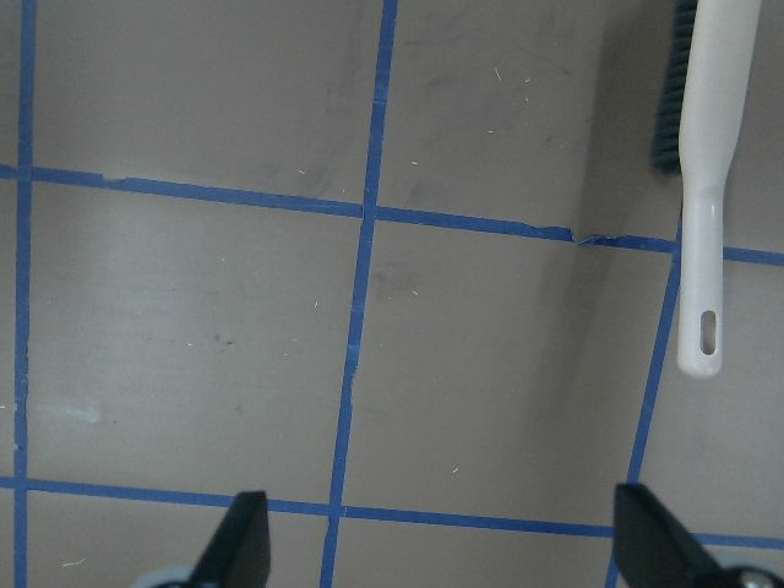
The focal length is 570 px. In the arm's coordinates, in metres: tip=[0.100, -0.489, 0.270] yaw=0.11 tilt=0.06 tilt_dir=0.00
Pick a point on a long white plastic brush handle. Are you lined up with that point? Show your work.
Long white plastic brush handle: at (725, 23)
Going straight down, the gripper lands at: (393, 333)
Error right in the image ≈ 0.206 m
Error up in the image ≈ 0.198 m
Image right, in the arm's axes = (cos(yaw), sin(yaw)) = (cos(0.11), sin(0.11)) = (0.994, 0.110)
Image up, in the arm's axes = (-sin(yaw), cos(yaw)) = (-0.110, 0.994)
Move = error right × image right + error up × image up = 0.206 × (0.994, 0.110) + 0.198 × (-0.110, 0.994) = (0.183, 0.219) m
Target = tip + move = (0.100, -0.489) + (0.183, 0.219) = (0.283, -0.270) m
Length of the move = √(0.183² + 0.219²) = 0.285 m
Lined up (within 0.02 m)? 0.285 ≥ 0.02, so no
